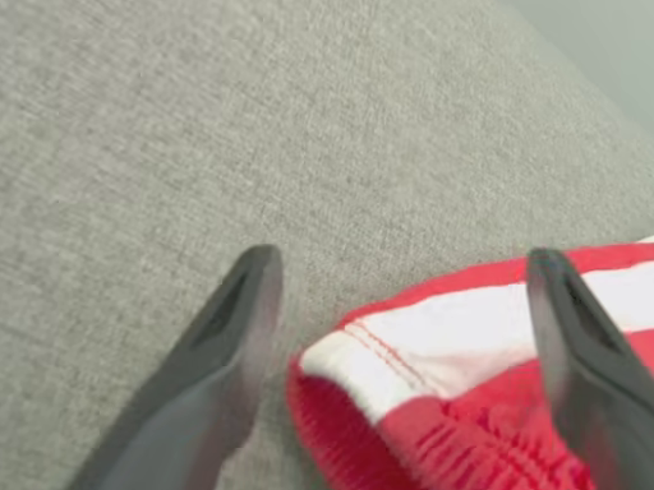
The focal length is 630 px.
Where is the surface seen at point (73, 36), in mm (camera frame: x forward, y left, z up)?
(151, 60, 50)

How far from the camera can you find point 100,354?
0.408 ft

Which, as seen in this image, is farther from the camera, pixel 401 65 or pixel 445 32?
pixel 445 32

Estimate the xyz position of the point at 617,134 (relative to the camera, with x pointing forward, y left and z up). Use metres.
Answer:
(0.340, -0.165, 0.063)

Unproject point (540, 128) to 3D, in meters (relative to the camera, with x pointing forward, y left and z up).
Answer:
(0.273, -0.097, 0.053)

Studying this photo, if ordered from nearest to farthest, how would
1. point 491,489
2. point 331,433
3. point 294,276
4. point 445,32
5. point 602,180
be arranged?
point 491,489 → point 331,433 → point 294,276 → point 445,32 → point 602,180

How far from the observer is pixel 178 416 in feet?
0.243

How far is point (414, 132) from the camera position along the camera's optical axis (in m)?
0.211

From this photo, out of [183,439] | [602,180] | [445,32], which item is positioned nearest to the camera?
[183,439]

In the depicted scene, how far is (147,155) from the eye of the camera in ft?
0.485

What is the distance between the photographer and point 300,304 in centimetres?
15.4

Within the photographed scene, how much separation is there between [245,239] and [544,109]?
0.195 m

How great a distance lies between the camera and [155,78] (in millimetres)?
159

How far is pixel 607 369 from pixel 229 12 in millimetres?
150

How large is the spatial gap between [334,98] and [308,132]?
0.020 metres

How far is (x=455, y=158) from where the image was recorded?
0.219 m

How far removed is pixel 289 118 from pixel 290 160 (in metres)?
0.015

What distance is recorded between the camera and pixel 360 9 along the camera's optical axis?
0.227 m

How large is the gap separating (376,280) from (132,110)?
7.5 cm

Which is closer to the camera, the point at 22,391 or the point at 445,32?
the point at 22,391

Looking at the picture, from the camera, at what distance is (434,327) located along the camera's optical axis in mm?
140

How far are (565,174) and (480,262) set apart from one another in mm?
92

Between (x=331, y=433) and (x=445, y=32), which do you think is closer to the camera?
(x=331, y=433)
